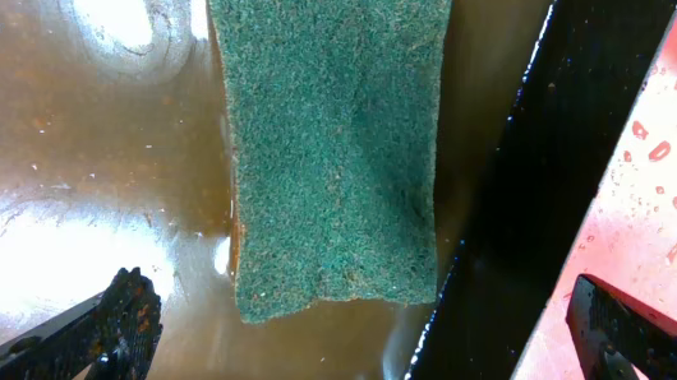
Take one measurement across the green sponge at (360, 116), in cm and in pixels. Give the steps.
True size ~ 5.9 cm
Edges: (229, 123), (437, 112)
Size in the image = sqrt((437 - 229)**2 + (123 - 112)**2) = 208 px
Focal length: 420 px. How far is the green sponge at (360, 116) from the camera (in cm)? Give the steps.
Depth = focal length * true size / size in the image = 420 * 5.9 / 208 = 11.9 cm
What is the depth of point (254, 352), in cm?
13.7
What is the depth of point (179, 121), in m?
0.114
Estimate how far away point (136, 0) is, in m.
0.105
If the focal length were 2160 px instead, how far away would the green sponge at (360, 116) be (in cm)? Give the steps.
Depth = focal length * true size / size in the image = 2160 * 5.9 / 208 = 61.3 cm
